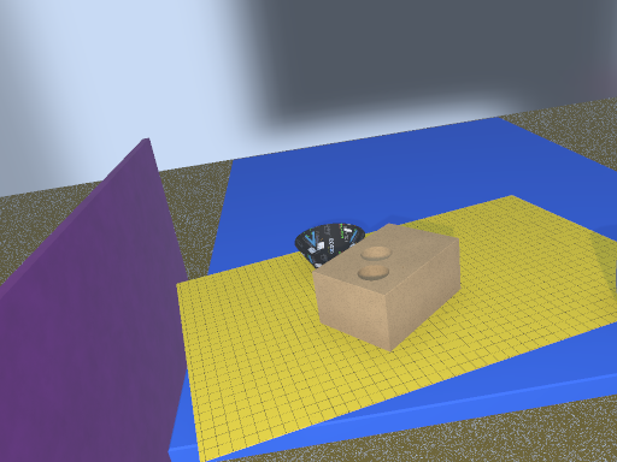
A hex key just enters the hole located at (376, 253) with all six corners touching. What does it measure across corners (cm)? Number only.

4.2

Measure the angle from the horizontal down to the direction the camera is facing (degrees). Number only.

24

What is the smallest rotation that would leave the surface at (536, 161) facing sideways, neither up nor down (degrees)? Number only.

90

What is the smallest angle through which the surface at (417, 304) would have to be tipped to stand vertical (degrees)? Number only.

0

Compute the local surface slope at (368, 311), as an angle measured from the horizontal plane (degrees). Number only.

90

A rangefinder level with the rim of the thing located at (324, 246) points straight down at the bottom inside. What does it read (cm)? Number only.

4.6

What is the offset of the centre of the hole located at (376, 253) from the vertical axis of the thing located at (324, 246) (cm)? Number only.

15.3

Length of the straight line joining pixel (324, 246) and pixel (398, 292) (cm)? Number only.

28.5

